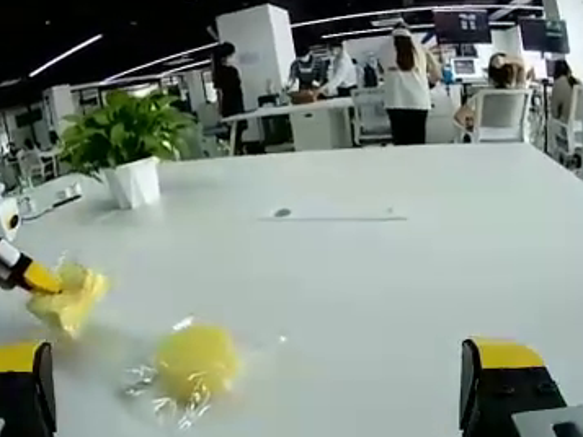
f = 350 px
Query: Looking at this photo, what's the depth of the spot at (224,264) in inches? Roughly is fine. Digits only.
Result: 21
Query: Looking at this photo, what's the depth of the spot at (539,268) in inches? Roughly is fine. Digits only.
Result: 14
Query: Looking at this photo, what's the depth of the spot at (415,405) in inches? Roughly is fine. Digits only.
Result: 9
